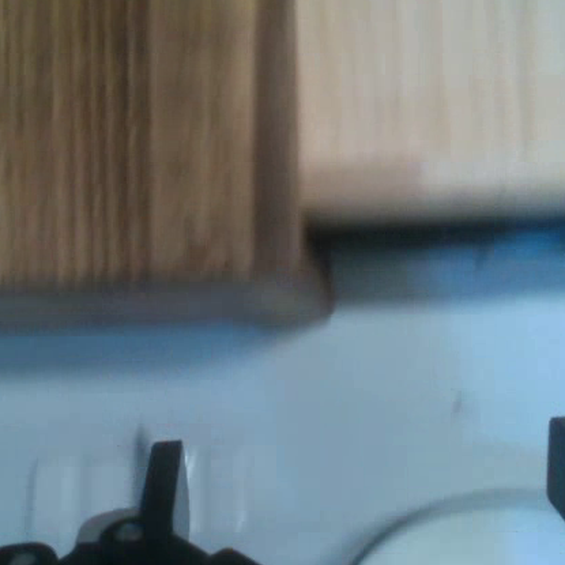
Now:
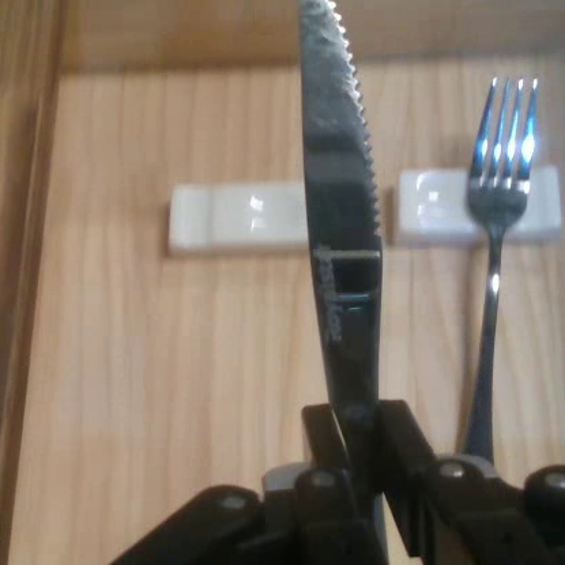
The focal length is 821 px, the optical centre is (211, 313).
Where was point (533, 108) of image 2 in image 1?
out of view
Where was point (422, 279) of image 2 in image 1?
out of view
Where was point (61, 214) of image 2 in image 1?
out of view
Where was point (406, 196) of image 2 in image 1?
out of view
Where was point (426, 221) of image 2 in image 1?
out of view
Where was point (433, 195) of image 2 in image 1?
out of view
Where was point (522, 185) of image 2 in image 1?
out of view
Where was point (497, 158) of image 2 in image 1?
out of view
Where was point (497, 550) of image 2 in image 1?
on the gripper
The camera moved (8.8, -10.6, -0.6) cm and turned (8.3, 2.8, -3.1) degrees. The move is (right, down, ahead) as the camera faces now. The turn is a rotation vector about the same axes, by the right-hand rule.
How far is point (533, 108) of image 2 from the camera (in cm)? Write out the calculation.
In image 1: out of view, so can't triangulate
Depth by eye ~ 38.0 cm
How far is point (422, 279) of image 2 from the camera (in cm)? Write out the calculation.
In image 1: out of view, so can't triangulate
Depth by eye ~ 39.9 cm
